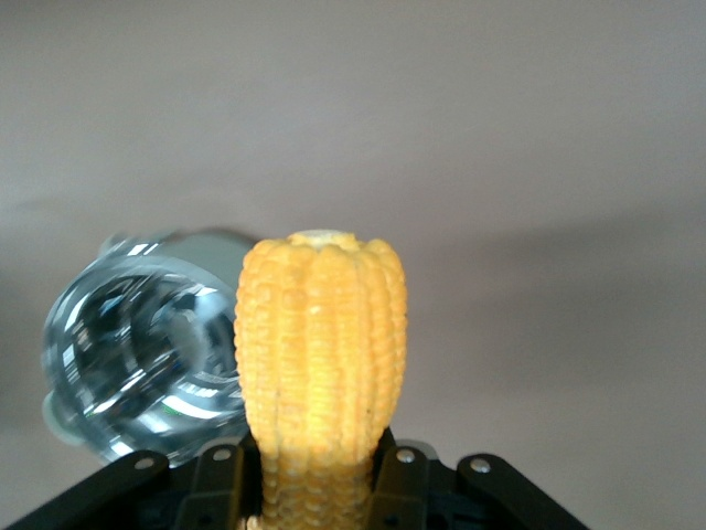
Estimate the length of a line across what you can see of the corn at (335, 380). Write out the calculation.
Actual size ≈ 4.6 cm
Edges: (241, 380), (402, 380)
Size in the image = 402 - 241 = 161 px
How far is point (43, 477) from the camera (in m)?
0.630
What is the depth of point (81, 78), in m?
0.482
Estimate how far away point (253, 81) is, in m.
0.451
